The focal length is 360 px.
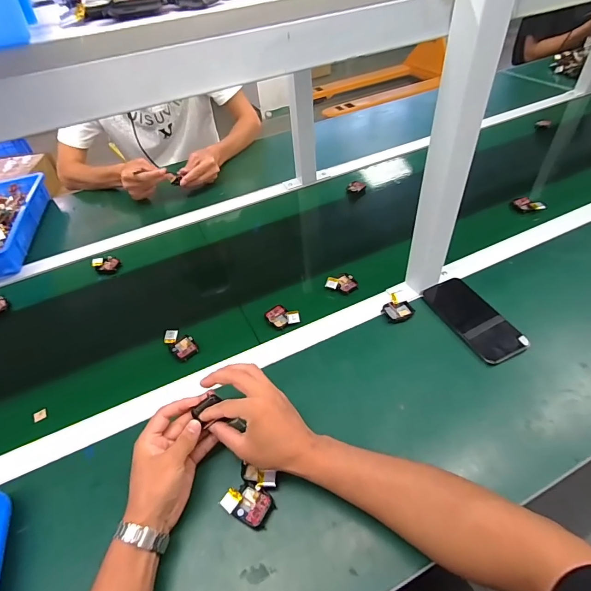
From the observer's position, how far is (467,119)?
41.6cm

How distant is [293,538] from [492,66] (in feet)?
1.783

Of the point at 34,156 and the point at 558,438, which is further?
the point at 34,156

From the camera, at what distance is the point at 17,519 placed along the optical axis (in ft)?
1.375

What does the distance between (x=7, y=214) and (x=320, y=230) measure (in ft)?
2.360

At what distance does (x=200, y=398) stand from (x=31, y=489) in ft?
0.771

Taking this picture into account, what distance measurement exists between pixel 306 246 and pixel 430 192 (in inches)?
22.00

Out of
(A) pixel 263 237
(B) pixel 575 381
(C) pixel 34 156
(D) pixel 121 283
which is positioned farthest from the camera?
(C) pixel 34 156

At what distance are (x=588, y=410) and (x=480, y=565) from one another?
26.9 centimetres

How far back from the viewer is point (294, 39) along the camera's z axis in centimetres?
32.4

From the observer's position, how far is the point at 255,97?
2.481m

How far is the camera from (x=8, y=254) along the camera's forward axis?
2.328ft

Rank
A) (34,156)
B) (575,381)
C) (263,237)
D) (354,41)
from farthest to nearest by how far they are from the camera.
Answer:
(34,156), (263,237), (575,381), (354,41)

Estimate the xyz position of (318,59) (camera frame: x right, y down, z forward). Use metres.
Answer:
(0.022, -0.223, 0.344)

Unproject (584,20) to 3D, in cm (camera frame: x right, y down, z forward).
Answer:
(97.1, -92.6, 122.3)

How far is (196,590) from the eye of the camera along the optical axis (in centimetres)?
36.4

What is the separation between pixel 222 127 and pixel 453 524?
115.9 cm

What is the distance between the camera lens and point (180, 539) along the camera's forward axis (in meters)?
0.395

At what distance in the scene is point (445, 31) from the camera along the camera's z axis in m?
0.379

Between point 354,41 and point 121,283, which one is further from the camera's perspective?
point 121,283

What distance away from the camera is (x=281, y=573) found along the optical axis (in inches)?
14.61

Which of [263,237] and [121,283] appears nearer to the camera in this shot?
[263,237]

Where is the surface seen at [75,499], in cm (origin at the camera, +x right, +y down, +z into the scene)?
(-26.9, 25.0, 44.5)
